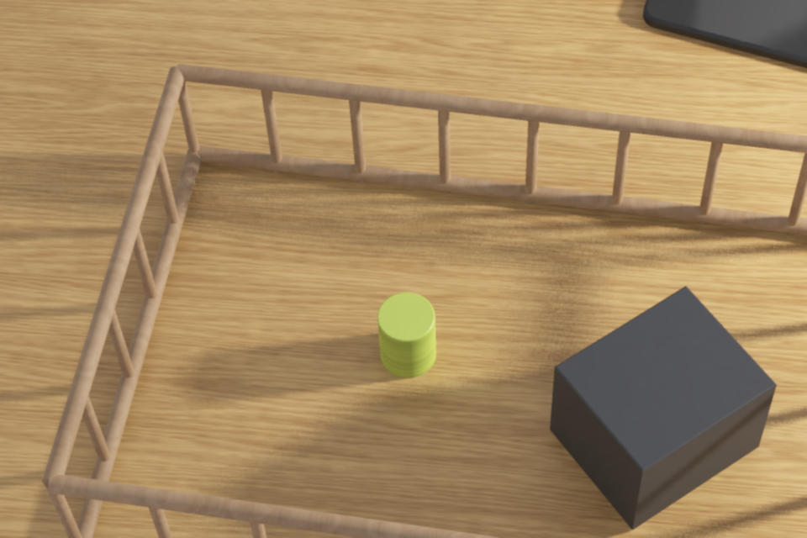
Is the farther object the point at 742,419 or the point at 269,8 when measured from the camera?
the point at 269,8

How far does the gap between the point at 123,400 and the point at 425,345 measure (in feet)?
0.522

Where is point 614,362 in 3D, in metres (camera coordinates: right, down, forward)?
(0.102, 0.045, 0.874)

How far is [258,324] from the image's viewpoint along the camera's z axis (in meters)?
0.970

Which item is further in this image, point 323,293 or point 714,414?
point 323,293

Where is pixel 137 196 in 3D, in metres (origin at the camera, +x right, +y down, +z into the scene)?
(-0.135, -0.037, 0.916)

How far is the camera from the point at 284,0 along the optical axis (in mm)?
1095

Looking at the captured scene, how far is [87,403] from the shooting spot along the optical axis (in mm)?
866

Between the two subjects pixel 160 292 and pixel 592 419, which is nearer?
pixel 592 419

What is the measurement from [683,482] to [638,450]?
55 mm

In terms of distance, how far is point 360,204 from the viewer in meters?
1.011

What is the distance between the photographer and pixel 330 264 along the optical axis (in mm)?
989

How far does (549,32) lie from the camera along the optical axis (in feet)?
3.526

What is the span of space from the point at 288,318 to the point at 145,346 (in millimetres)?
78

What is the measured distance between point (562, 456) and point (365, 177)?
0.659ft

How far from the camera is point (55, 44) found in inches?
42.61

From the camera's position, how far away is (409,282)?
0.981 metres
